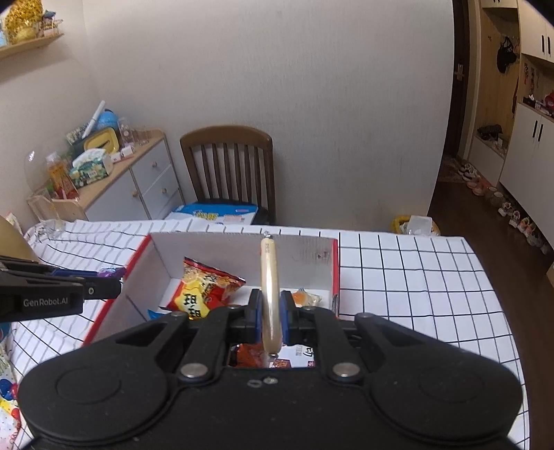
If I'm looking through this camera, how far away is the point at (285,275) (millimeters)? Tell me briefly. Around 375 mm.
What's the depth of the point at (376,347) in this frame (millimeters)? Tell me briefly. The depth is 67 mm.
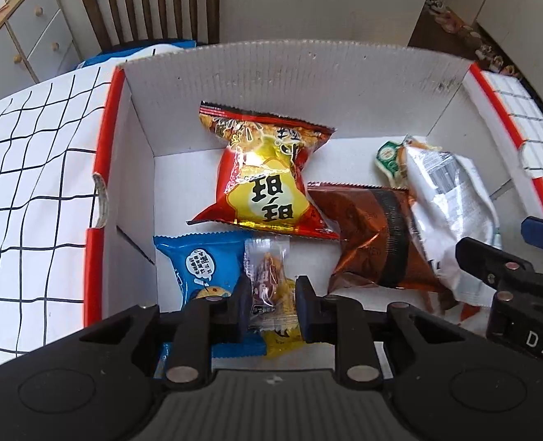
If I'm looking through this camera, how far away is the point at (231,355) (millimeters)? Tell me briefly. Around 183 mm.
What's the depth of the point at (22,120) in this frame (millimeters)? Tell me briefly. The depth is 269 mm.
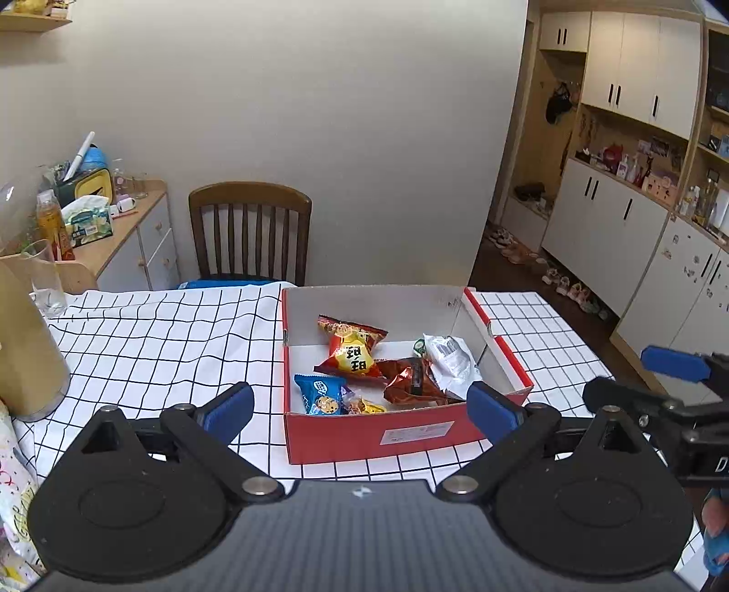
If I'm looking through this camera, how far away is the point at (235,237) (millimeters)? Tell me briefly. Around 1189 mm.
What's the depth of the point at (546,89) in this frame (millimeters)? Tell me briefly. The depth is 2298 mm.
